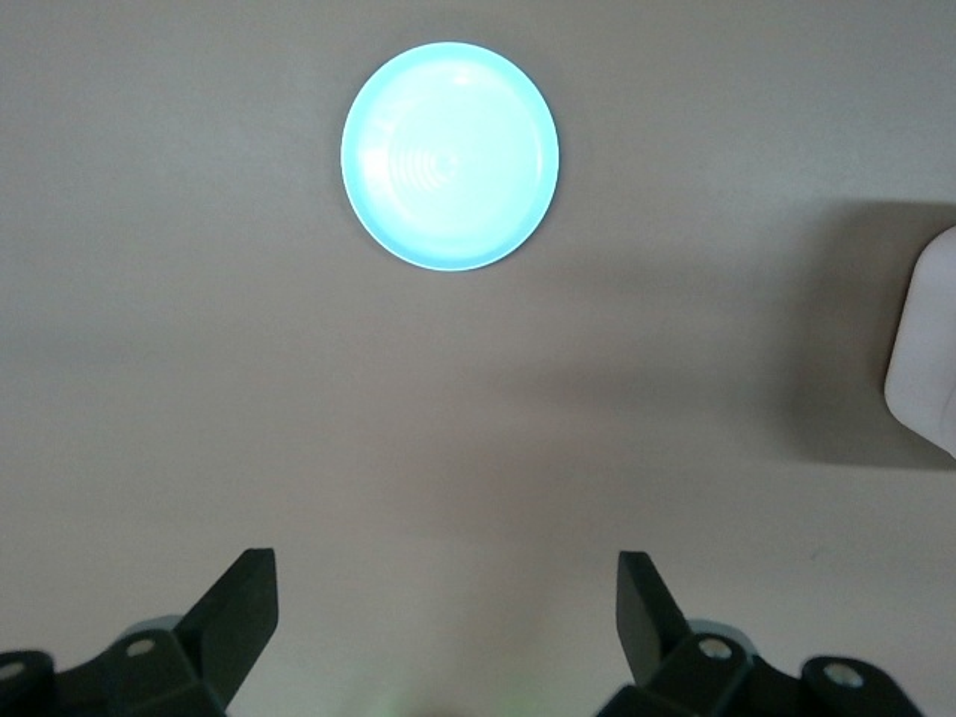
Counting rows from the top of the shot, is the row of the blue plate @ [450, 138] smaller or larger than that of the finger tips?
smaller
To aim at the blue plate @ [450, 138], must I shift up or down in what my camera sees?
up
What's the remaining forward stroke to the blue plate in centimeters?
approx. 35.3 cm
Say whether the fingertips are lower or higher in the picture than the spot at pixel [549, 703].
higher
